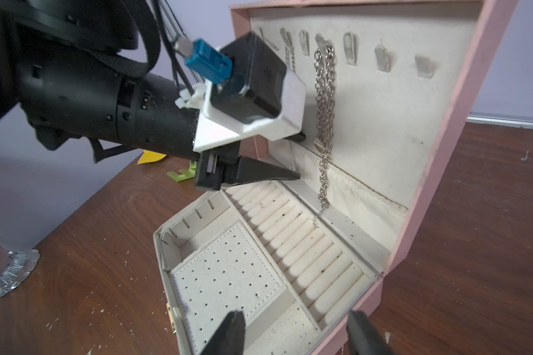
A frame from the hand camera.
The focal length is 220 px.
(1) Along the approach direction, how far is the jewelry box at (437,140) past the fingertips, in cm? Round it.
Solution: 5 cm
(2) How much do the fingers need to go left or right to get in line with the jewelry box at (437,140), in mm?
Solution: 79 mm to the right
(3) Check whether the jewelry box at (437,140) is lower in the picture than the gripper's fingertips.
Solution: no
